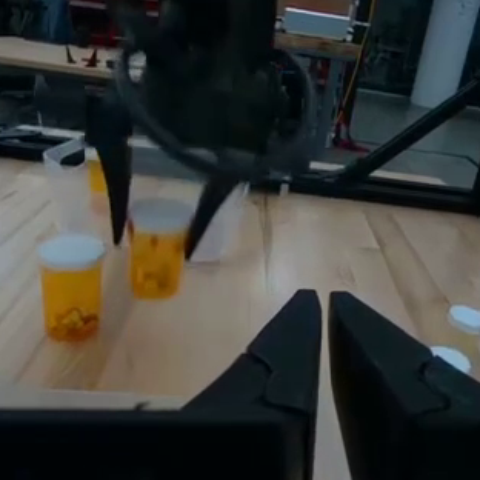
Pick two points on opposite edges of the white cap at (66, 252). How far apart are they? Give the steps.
Physical size ≈ 4.3 cm
Edge pixels: (39, 252), (103, 252)
Apparent size = 103 - 39 = 64 px
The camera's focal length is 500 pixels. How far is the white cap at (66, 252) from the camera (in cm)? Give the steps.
Distance = focal length × physical size / apparent size = 500 × 4.3 / 64 = 33.6 cm
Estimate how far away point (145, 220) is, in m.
0.35
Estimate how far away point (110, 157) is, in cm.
32.8
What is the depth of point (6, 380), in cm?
32.1
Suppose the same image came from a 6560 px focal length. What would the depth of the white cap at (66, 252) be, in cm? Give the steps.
Distance = focal length × physical size / apparent size = 6560 × 4.3 / 64 = 440.8 cm
